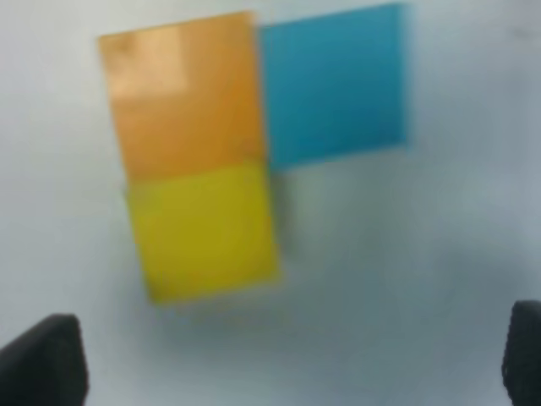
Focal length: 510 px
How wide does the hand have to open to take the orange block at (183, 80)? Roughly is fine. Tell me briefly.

Probably around 5 cm.

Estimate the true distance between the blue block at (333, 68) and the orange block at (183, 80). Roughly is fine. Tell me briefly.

Roughly 5 cm.

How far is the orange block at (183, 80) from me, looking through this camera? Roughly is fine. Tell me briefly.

That's 18 cm.

